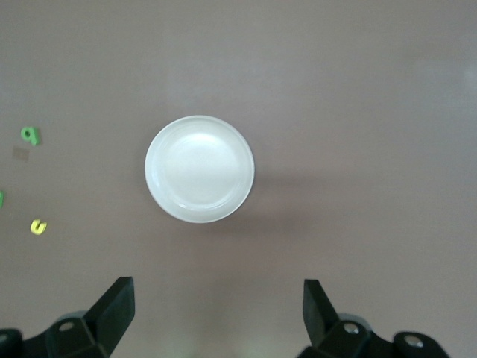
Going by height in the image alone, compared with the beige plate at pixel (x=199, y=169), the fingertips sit lower.
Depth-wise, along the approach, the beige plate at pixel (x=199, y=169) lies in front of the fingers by 39.0 cm.
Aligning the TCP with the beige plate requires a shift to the left.
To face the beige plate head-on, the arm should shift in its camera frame up.
